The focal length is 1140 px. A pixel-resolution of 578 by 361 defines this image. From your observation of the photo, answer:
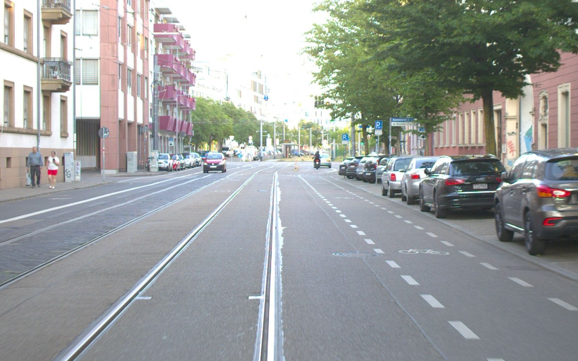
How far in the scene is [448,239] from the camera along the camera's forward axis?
21.0 metres

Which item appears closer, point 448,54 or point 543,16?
point 543,16

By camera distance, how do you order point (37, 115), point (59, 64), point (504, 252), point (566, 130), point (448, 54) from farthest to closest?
point (59, 64), point (37, 115), point (566, 130), point (448, 54), point (504, 252)

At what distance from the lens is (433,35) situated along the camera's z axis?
30.8 m

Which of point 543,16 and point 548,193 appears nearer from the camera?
point 548,193

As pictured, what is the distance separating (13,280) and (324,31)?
51984mm

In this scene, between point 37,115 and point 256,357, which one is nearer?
point 256,357

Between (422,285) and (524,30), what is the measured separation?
17881mm

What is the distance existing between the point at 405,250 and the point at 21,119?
3087 cm

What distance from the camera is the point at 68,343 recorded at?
29.5ft

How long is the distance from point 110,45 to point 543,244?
6443 centimetres

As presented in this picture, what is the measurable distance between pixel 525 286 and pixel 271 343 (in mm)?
5411

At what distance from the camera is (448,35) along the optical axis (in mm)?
31198

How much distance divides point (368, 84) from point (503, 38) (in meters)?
22.6

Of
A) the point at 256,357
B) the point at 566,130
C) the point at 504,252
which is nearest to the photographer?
the point at 256,357

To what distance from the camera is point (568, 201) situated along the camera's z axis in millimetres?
16744

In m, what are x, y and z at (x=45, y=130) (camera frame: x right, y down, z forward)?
(-10.68, -2.17, 50.06)

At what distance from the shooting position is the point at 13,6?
145 ft

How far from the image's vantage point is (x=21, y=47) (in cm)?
4532

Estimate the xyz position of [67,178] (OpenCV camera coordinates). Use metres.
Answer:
(-9.27, -0.07, 47.90)

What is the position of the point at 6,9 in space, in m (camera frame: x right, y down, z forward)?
(-10.69, -6.42, 43.09)

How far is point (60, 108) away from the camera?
5385 cm

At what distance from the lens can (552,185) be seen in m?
17.0
